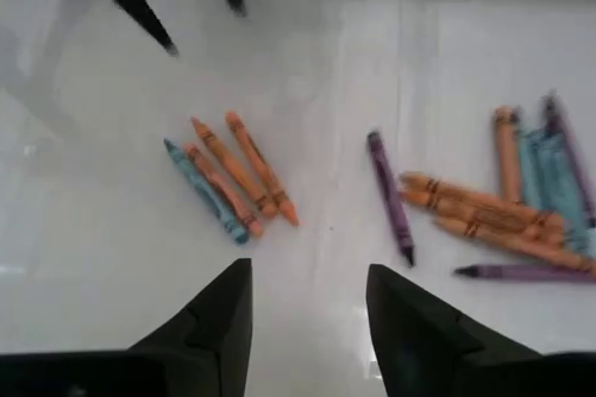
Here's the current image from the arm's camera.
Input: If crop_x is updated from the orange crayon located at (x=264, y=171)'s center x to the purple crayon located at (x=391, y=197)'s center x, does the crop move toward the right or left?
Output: right
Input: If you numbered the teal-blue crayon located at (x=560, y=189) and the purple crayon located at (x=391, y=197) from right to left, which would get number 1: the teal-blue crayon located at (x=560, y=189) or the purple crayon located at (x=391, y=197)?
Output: the teal-blue crayon
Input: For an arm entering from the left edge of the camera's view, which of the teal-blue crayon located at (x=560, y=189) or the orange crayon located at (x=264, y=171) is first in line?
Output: the orange crayon
